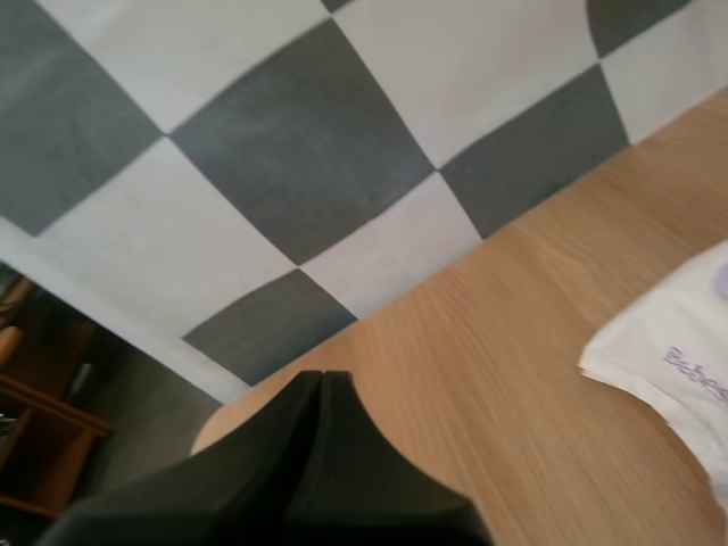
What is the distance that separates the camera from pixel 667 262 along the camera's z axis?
350 millimetres

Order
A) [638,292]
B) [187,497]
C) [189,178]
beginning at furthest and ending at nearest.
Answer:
[189,178], [638,292], [187,497]

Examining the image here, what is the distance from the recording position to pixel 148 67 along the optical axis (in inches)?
13.76

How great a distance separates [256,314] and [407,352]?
17.0cm

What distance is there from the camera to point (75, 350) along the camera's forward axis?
2255 mm

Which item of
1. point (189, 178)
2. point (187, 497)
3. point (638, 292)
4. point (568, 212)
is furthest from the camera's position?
point (568, 212)

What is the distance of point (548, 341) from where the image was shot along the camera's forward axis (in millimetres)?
368

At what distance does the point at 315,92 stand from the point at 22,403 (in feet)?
6.568

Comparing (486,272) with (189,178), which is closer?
(189,178)

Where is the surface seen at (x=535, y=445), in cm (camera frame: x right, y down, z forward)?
(11.6, 12.3, 31.2)

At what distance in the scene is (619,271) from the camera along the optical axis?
374 mm

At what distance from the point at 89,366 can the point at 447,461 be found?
252.5cm

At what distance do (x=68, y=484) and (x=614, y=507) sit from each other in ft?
6.549

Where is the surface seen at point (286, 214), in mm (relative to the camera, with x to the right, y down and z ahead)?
(-85, -57, 438)

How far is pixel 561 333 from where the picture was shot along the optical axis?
0.366 metres

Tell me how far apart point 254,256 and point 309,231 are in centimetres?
6.2

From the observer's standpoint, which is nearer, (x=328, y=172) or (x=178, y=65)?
(x=178, y=65)

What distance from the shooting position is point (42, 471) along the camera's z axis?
1.761 metres

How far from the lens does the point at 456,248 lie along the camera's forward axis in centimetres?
51.1

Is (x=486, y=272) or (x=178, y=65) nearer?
(x=178, y=65)

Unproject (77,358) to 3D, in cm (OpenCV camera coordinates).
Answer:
(-149.3, 44.0, 222.2)

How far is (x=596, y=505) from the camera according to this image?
10.33 inches

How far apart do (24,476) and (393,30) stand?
2223mm
